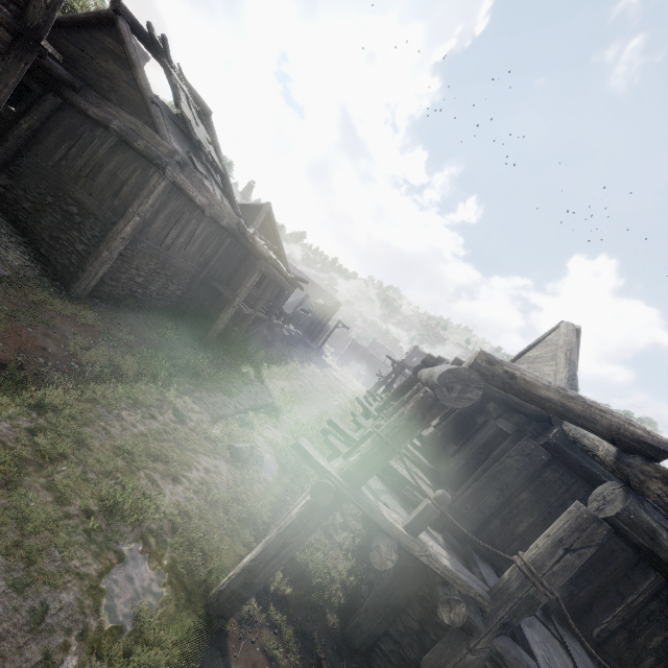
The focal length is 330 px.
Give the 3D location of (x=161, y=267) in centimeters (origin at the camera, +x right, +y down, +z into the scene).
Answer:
(-662, -254, 1280)

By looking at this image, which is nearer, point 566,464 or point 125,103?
point 566,464

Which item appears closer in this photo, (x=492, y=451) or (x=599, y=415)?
(x=599, y=415)

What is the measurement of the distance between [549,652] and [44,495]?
6.96m

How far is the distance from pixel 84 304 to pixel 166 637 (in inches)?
374

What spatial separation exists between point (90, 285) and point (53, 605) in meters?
9.19

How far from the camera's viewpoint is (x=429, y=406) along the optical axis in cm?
463

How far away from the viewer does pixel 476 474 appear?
6.99 m

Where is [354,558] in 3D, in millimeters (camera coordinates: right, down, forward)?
(481, 5319, 7898)

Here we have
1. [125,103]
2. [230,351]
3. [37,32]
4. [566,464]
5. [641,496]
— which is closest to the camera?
[641,496]

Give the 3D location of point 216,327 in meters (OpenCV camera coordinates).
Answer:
(-5.26, -0.30, 14.97)

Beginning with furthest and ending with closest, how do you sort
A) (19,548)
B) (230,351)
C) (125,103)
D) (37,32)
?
(230,351), (125,103), (37,32), (19,548)

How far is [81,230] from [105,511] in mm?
9191

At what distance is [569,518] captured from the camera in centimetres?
413

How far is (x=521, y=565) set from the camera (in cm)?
405

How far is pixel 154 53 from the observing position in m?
12.4

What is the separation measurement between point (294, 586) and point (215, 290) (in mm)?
14139

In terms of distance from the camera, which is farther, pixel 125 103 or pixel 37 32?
pixel 125 103

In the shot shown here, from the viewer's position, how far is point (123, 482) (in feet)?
18.0

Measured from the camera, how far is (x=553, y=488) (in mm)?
6016

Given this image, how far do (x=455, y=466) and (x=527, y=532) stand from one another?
111 inches

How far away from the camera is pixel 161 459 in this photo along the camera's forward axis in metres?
6.62

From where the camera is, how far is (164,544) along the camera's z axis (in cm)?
501
